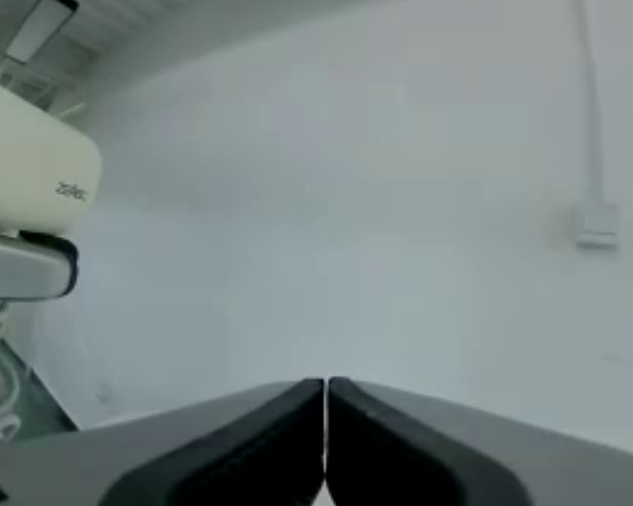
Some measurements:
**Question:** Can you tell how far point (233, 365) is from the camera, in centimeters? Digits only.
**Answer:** 103.3

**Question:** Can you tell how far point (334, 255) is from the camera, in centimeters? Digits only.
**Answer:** 90.0

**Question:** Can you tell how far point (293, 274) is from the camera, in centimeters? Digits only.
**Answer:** 96.4

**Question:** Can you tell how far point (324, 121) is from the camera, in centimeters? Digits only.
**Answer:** 98.2

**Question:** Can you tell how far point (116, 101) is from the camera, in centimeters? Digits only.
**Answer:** 193.9

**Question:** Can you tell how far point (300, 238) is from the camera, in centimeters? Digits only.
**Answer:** 96.7

